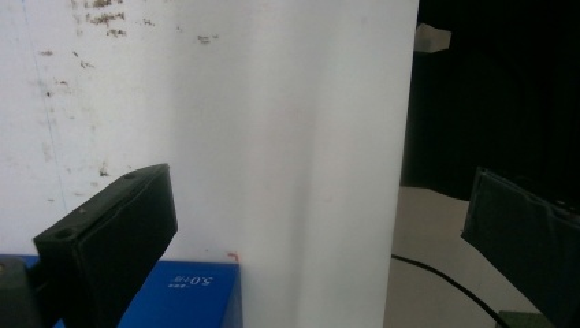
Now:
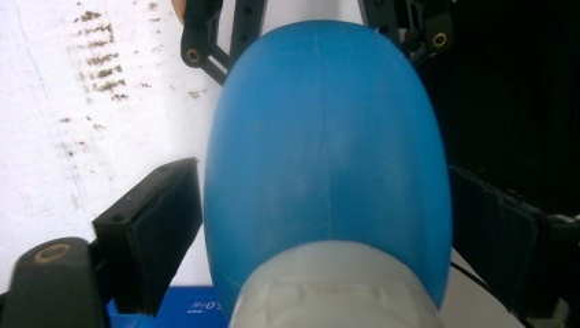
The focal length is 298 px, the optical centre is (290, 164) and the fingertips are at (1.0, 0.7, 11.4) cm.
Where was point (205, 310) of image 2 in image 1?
[189, 285]
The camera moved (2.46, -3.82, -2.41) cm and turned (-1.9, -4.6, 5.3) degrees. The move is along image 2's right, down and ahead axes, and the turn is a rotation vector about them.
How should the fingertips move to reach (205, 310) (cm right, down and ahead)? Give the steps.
In image 1: (189, 285)
Lens distortion: small
Corrected for the turn = (189, 285) rotated by (1.9, 4.6, -5.3) degrees = (227, 279)
Parallax in y = 279 - 310 = -31 px
Pixels from centre = 279 - 164 = 115 px
Depth = (focal length * move down - pixels from centre * move ahead) / parallax = (298 * (-3.82) - 115 * (-2.41)) / (-31) = (-1138.36 - (-277.15)) / (-31) = -861.21 / (-31) = 27.8 cm
Right of the camera: about -7.9 cm
Down from the camera: about 13.8 cm
Offset = (right, down, depth) - fingertips = (-7.9, 13.8, 27.8) - (1.0, 0.7, 11.4) = (-8.9, 13.1, 16.4) cm
Between the fingers? no
